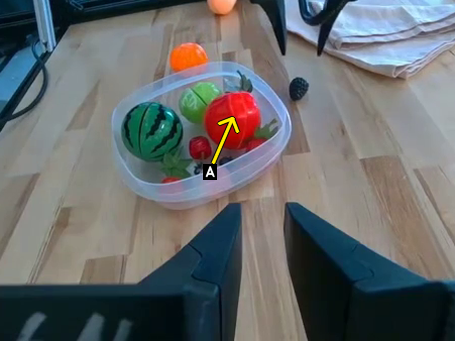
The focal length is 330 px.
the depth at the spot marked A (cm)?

30.4 cm

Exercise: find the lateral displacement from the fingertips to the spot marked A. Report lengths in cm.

1.5 cm left

